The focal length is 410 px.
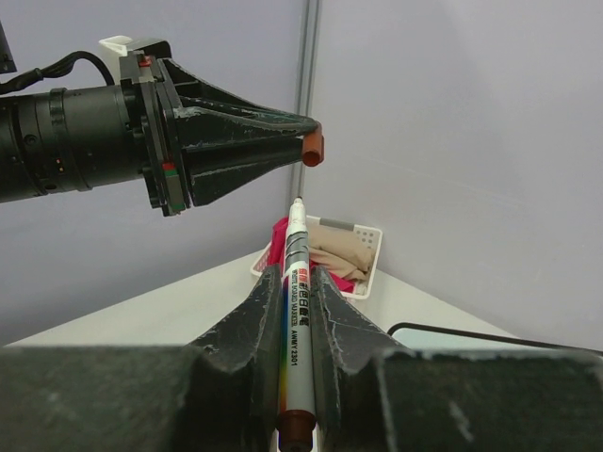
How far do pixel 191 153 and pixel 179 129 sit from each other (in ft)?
0.056

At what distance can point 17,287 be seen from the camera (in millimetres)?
633

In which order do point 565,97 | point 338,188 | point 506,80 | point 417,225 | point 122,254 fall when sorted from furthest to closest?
1. point 338,188
2. point 417,225
3. point 122,254
4. point 506,80
5. point 565,97

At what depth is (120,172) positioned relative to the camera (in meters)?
0.237

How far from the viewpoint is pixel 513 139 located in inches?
26.84

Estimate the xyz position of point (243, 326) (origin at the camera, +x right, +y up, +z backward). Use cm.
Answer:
(-1.3, -2.2, -8.8)

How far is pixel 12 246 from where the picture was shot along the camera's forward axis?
60.8 centimetres

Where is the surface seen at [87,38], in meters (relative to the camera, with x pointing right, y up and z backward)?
(-0.307, 0.269, -0.580)

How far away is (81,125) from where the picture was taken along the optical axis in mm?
219

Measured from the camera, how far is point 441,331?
423 millimetres

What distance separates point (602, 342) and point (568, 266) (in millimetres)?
133

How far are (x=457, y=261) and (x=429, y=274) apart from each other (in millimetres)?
71

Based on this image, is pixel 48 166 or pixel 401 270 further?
pixel 401 270

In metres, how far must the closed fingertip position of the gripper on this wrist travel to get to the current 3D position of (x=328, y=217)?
0.851

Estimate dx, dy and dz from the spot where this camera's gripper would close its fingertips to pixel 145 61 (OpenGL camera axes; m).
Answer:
(-0.100, 0.125, -0.117)

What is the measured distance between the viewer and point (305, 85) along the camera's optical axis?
924mm

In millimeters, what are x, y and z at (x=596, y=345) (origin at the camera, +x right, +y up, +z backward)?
(487, -196, -665)

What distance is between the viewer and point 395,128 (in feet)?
2.695

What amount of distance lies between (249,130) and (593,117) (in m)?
0.607

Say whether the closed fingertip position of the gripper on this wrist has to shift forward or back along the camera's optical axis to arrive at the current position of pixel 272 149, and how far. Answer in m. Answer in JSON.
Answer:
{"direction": "forward", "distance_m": 0.090}

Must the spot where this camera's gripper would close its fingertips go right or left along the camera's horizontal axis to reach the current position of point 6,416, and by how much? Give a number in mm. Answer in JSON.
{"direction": "left", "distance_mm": 21}

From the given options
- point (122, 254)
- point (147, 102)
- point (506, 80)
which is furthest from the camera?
point (122, 254)

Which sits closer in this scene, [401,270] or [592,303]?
[592,303]

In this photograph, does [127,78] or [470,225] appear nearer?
[127,78]

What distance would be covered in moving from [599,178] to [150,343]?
2.412 ft

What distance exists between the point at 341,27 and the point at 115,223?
597 millimetres

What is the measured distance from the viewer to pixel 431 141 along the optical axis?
0.778 meters
